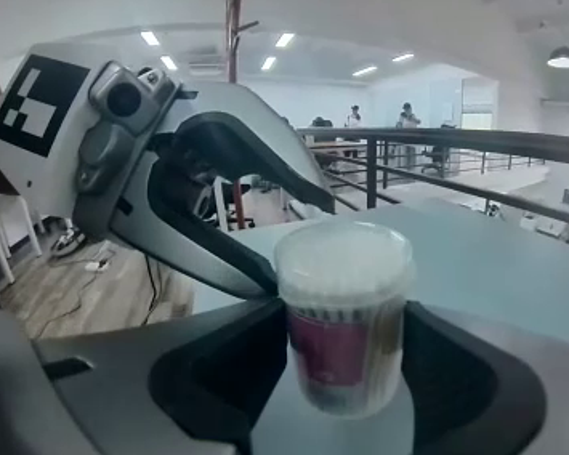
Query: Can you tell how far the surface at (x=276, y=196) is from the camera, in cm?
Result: About 373.2 cm.
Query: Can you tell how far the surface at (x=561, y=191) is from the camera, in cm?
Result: About 379.6 cm.
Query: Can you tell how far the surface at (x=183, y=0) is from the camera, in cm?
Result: About 187.9 cm.
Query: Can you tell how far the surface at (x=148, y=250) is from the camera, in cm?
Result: About 12.7 cm.
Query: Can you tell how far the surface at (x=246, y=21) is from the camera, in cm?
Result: About 220.0 cm.
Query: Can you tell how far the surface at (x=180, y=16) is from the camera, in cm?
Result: About 196.2 cm.
